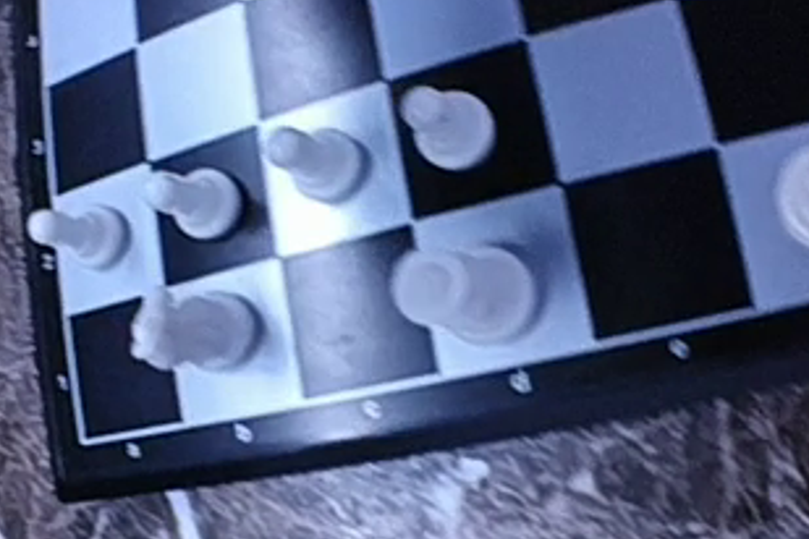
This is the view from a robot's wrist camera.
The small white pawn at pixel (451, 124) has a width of 0.016 meters.
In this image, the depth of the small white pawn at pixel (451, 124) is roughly 0.171 meters.
